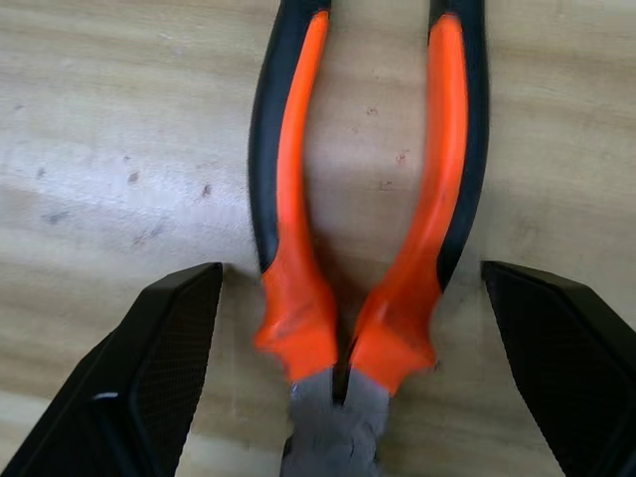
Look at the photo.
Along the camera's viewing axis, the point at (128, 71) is 11 centimeters out.
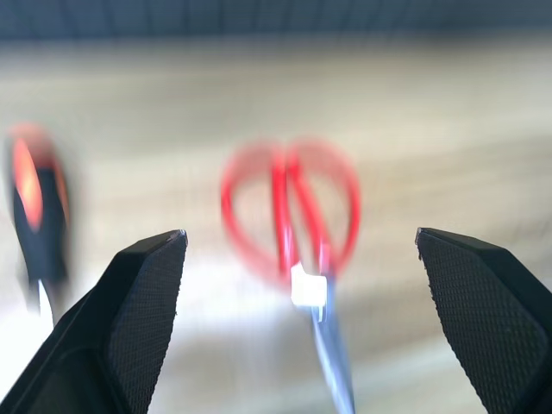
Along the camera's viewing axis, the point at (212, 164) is 23 centimeters out.
